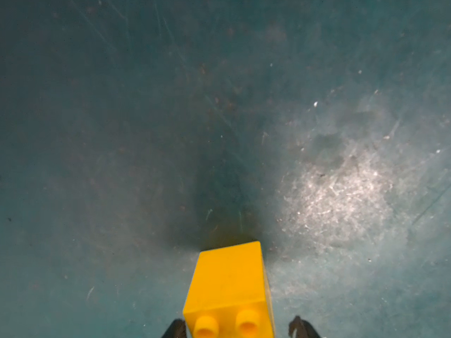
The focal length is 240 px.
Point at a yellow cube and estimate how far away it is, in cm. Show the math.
Pixel: (227, 308)
Edges: (185, 320), (271, 304)
Size in pixels = √((271 - 185)² + (320 - 304)²) = 87 px
Actual size ≈ 3.1 cm
Depth = focal length · actual size / size in pixels = 240 · 3.1 / 87 = 8.6 cm
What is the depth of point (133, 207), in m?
0.115
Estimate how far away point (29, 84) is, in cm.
9.8
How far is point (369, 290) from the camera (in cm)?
12.6
